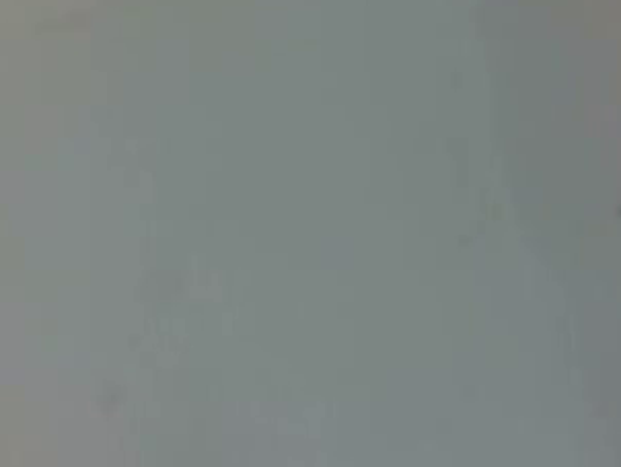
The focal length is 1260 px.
<question>The spot at x=492, y=7 vs the spot at x=428, y=282: is the first one farther from the camera?</question>
<answer>yes</answer>
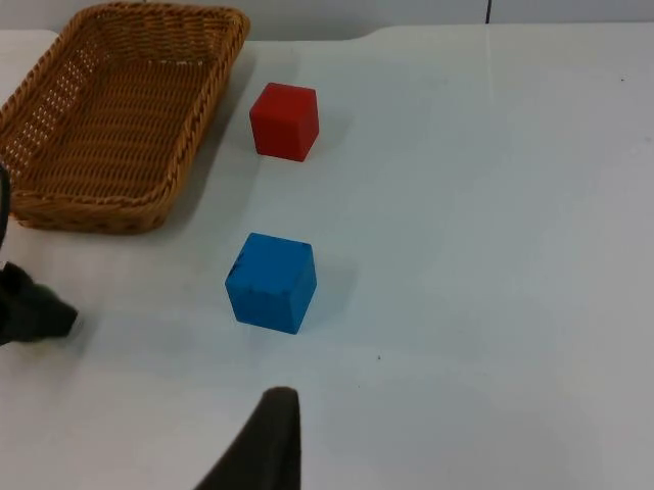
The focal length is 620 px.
<question>The spot at x=566, y=236 vs the spot at x=314, y=441: is the first one farther from the camera?</question>
<answer>yes</answer>
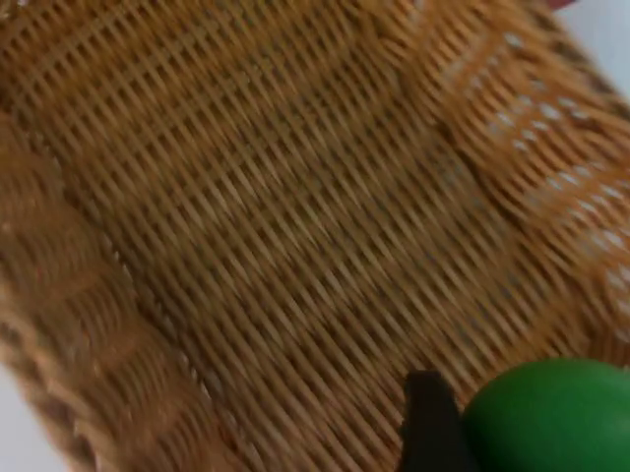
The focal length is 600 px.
<question>The spot at x=588, y=441 vs the spot at x=196, y=242: is the first one farther from the camera?</question>
<answer>no</answer>
